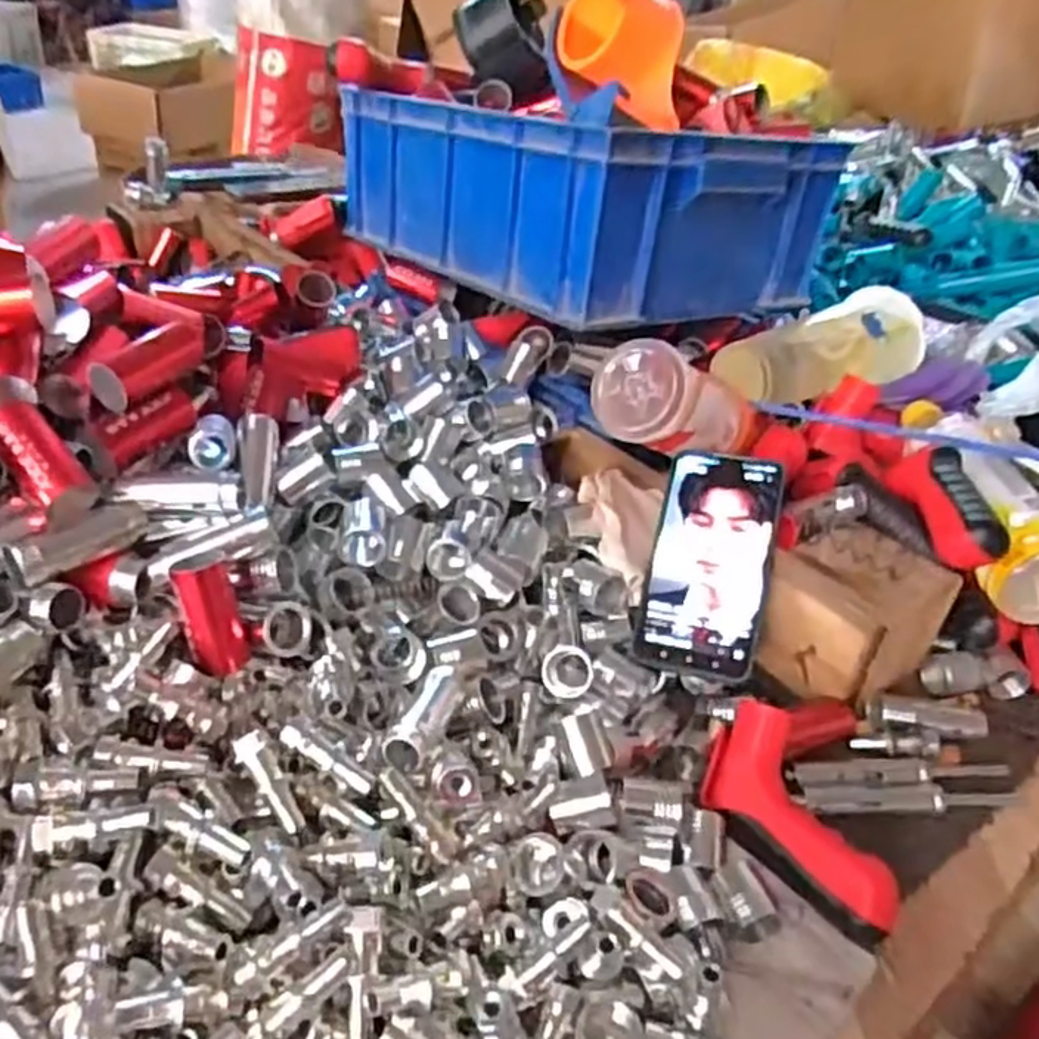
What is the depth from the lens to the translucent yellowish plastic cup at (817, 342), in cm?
73.7
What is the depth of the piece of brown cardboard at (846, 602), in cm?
60.8
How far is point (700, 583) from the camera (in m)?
0.585
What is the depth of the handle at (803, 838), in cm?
49.4
